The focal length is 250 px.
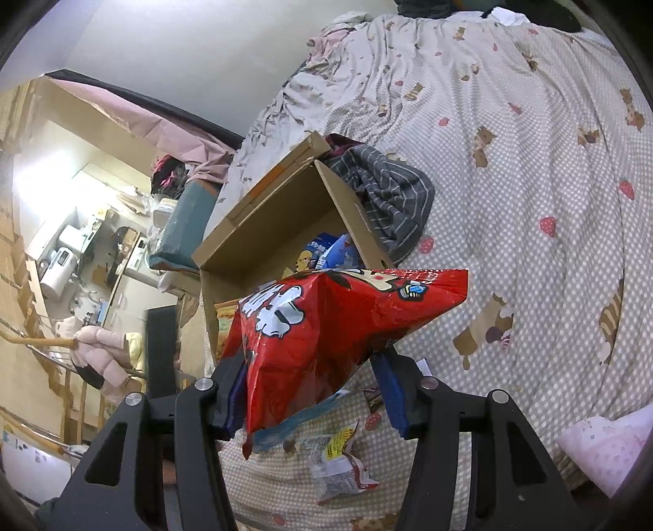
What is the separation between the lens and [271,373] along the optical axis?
2.84 inches

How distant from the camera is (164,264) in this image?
0.648m

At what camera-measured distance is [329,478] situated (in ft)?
0.612

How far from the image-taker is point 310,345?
0.253 ft

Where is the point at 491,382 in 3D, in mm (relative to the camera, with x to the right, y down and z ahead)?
(156, 99, 168)

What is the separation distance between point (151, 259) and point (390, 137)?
2.275ft

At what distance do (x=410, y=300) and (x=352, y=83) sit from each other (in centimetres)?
82.3

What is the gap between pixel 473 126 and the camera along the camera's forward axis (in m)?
0.262

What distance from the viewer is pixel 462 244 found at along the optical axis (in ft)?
0.813

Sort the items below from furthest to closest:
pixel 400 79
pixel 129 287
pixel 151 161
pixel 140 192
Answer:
pixel 140 192 > pixel 129 287 > pixel 151 161 > pixel 400 79

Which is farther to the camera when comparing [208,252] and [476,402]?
[208,252]

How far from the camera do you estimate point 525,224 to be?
0.184 m

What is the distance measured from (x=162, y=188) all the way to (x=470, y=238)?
3.966 feet

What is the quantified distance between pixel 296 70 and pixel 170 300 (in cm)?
266.7

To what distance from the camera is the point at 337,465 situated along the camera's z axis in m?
0.188

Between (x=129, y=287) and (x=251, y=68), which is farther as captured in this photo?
(x=129, y=287)

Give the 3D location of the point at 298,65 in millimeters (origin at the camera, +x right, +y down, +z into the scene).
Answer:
(-113, -1286, 1171)
